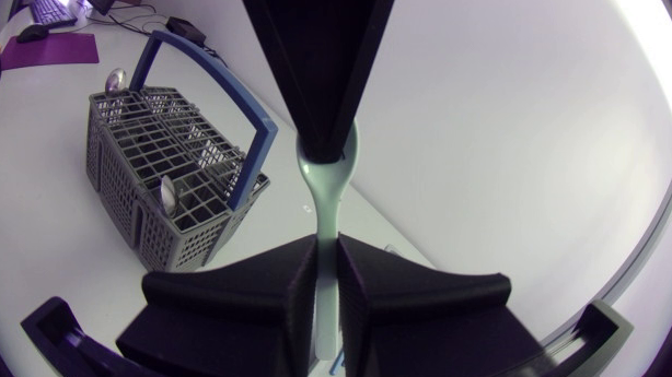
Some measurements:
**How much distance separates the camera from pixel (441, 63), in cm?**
Pixel (441, 63) sits about 58.6 centimeters away.

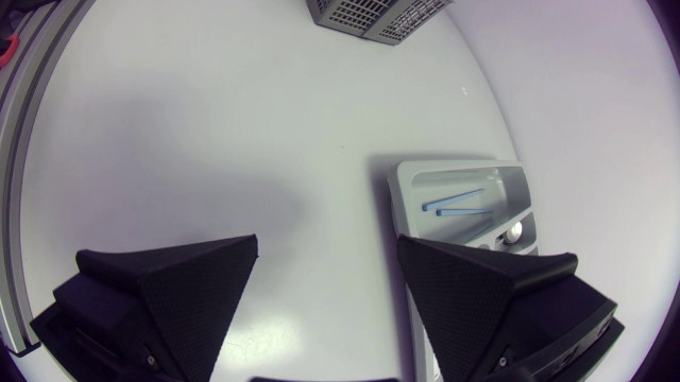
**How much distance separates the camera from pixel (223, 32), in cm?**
Pixel (223, 32) sits about 17.4 centimeters away.

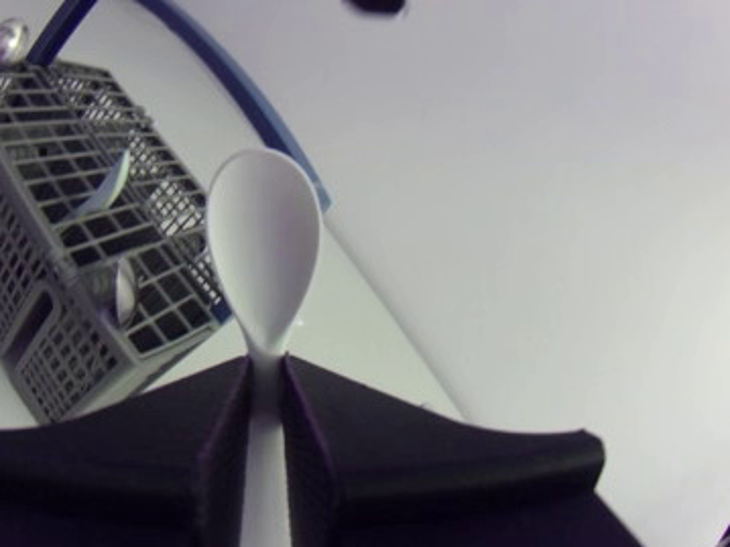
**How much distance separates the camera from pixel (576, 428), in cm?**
Pixel (576, 428) sits about 72.9 centimeters away.

